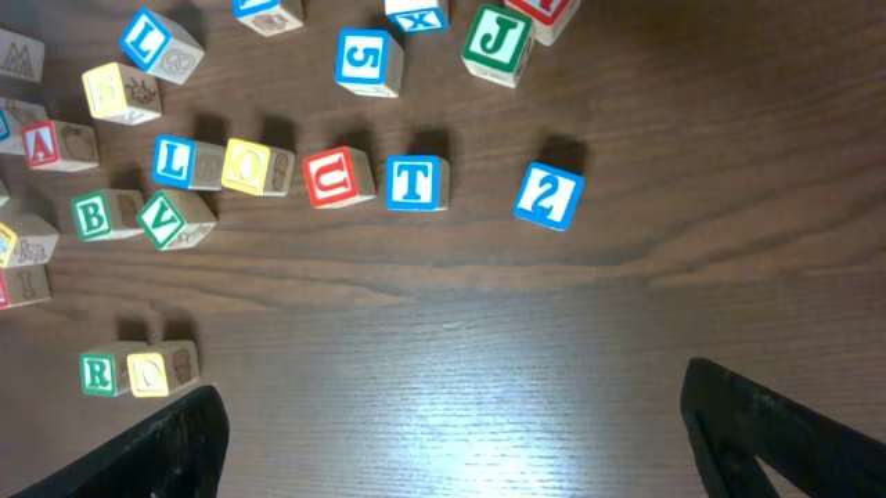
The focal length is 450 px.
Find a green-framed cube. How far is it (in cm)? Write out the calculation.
Pixel: (105, 208)
Endpoints: (105, 189), (110, 239)
Size in pixels = √((110 − 105)² + (239 − 189)²) = 50 px
True size ≈ 3.4 cm
Distance from the camera = focal length × true size ÷ size in pixels = 450 × 3.4 ÷ 50 = 30.6 cm
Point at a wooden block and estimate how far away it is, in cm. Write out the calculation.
Pixel: (121, 89)
Endpoints: (115, 62), (130, 125)
Size in pixels = √((130 − 115)² + (125 − 62)²) = 65 px
True size ≈ 4.3 cm
Distance from the camera = focal length × true size ÷ size in pixels = 450 × 4.3 ÷ 65 = 29.8 cm
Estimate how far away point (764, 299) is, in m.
0.244
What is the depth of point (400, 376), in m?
0.295
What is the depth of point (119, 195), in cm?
31.0
